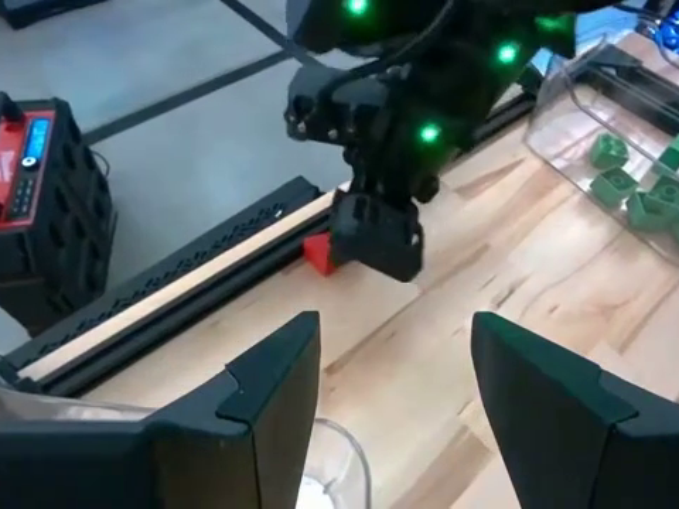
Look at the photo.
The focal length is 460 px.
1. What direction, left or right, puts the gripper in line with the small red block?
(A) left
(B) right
A
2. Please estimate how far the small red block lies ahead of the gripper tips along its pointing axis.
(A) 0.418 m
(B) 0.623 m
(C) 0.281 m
C
